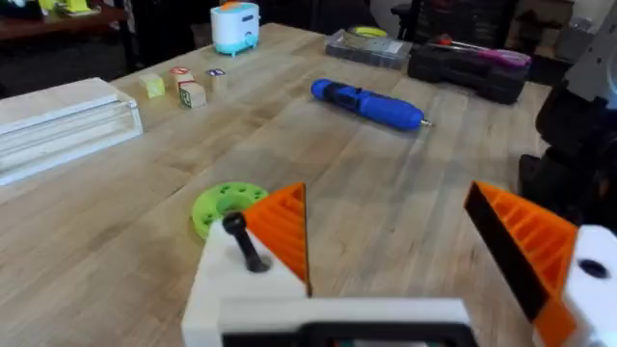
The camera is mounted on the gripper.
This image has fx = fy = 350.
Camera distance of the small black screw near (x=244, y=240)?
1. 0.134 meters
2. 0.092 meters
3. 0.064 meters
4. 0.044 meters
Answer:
1
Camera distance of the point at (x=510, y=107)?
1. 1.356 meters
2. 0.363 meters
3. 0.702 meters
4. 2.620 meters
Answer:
3
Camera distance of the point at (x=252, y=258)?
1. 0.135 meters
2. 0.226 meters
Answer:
1
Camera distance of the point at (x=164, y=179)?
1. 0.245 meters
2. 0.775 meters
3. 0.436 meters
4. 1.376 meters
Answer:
3
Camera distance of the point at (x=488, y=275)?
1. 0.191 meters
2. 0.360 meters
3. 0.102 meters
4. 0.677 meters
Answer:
2
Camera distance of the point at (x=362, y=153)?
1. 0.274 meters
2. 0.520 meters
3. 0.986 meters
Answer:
2
